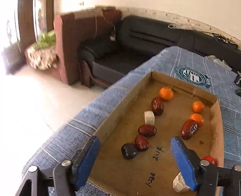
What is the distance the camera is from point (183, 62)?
1.641ft

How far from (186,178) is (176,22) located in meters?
1.709

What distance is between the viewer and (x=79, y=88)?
1542 millimetres

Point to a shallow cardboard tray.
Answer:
(120, 175)

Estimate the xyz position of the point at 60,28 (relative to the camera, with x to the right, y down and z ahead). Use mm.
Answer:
(-633, -715, 1029)

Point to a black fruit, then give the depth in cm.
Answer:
(129, 151), 17.2 cm

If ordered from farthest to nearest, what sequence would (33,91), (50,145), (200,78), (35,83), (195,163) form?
(35,83) → (33,91) → (200,78) → (50,145) → (195,163)

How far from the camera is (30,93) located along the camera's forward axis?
1.461 meters

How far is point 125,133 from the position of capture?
8.49 inches

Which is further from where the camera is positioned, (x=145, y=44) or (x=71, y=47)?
(x=145, y=44)

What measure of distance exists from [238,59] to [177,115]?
1389mm

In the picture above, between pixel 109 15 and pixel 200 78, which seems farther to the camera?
pixel 109 15

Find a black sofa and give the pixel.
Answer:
[136, 49]

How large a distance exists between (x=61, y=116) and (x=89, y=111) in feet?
3.686

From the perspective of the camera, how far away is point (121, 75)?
1116mm

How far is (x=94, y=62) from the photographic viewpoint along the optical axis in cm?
124.8

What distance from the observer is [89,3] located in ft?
5.844

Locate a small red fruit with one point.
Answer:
(209,160)

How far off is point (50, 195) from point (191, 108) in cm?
34.1

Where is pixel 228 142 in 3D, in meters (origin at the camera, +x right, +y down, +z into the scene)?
(0.249, 0.102, 0.194)

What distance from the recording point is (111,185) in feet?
0.477
